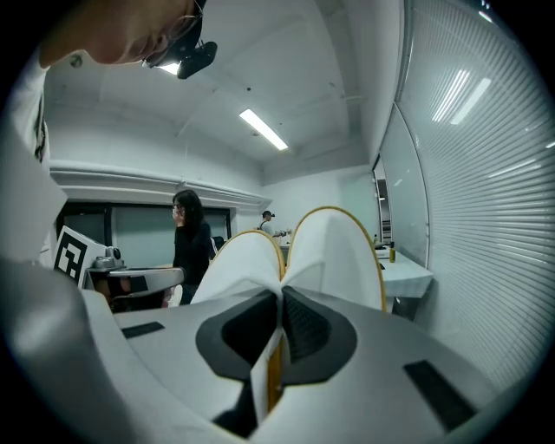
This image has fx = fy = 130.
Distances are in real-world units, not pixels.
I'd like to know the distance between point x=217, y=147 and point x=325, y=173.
Just about 260.2 centimeters.
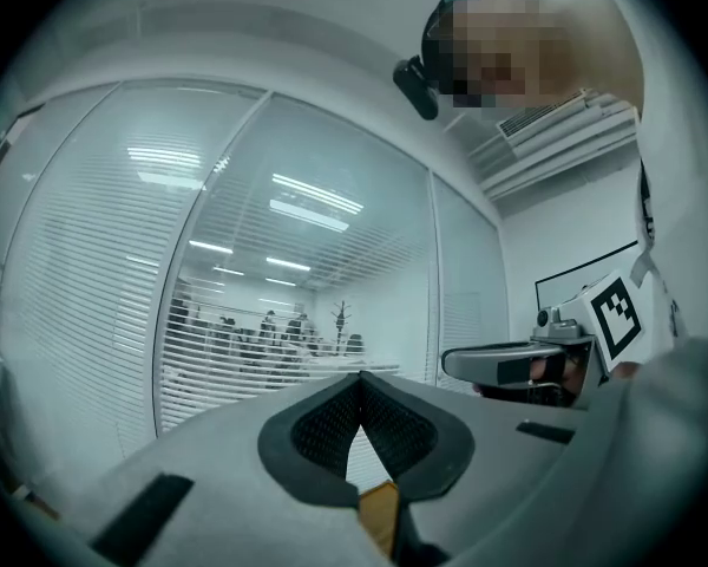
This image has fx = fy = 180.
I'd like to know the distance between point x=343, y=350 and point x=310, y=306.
Just about 18.8 centimeters.
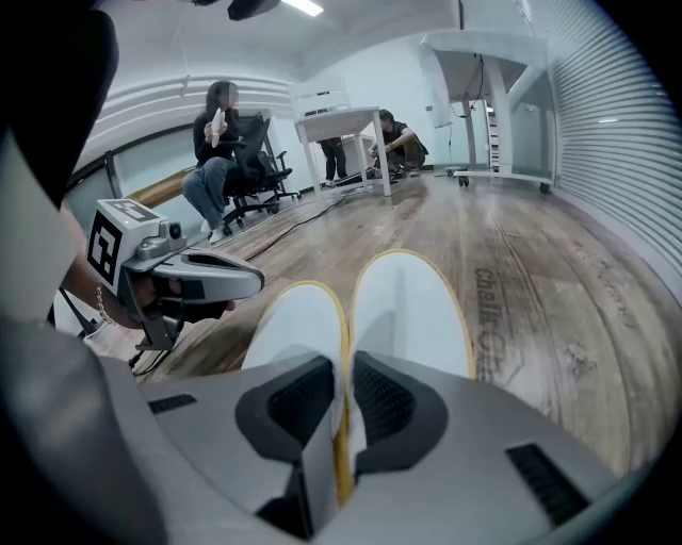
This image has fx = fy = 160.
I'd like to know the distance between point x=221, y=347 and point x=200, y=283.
Just about 10.9 centimeters.
